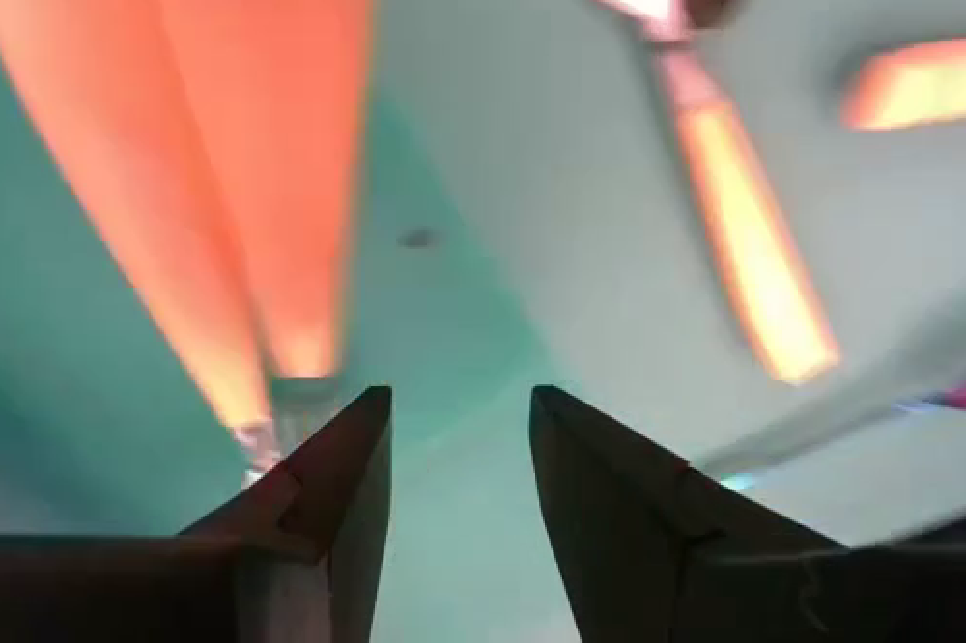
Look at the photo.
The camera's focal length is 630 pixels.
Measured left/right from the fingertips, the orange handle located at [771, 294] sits 4.2in to the right.
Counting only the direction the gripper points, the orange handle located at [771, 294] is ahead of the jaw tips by 3.5in.
